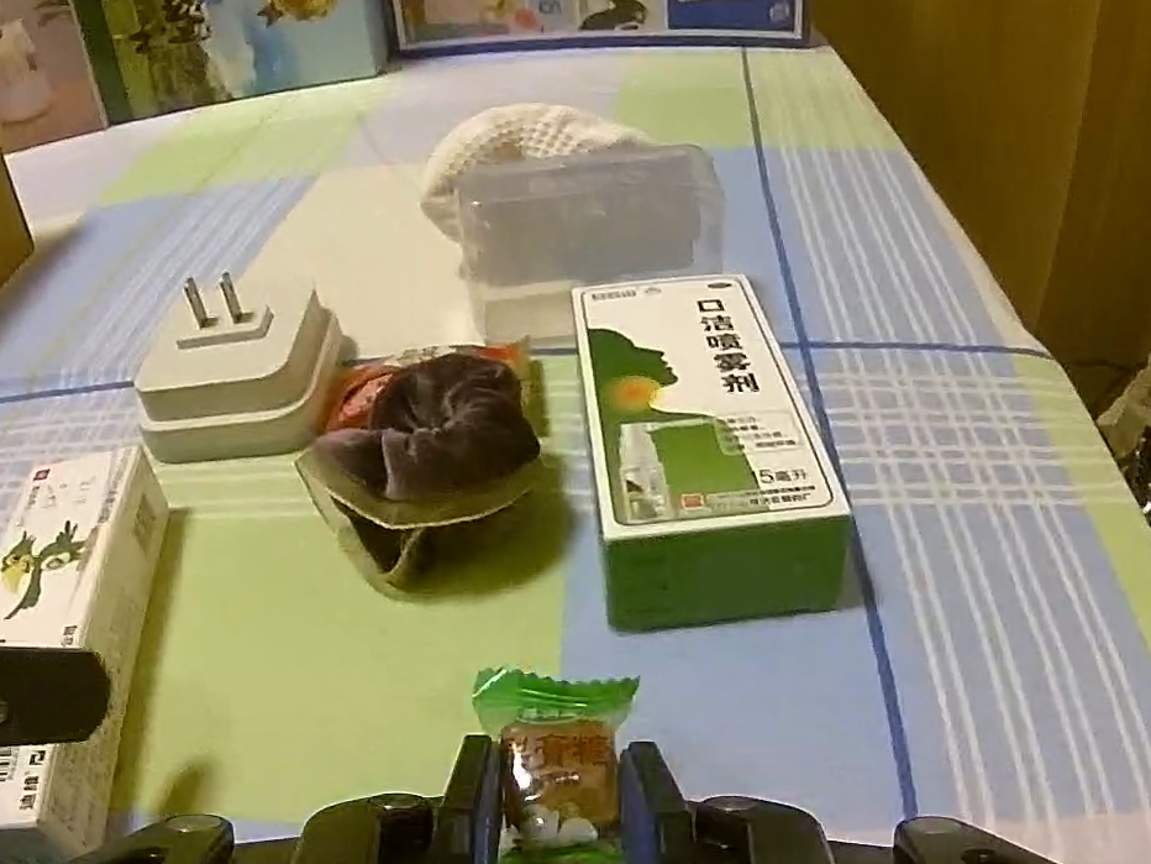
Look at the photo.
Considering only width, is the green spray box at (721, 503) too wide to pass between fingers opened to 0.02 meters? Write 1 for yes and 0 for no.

1

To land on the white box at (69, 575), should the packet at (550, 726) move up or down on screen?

up

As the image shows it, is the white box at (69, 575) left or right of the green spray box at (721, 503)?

left

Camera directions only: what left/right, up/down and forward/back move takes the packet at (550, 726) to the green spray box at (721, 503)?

right: 0.037 meters, up: 0.037 meters, forward: 0.060 meters

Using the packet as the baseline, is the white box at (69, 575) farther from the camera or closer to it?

farther

